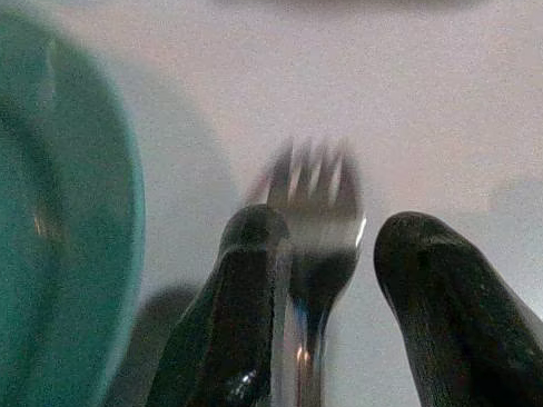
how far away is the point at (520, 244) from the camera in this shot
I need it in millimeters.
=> 125 mm
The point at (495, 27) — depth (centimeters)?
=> 17.0 cm
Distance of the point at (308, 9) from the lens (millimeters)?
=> 184 mm
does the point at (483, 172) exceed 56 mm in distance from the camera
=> yes
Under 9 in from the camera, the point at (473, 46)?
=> yes
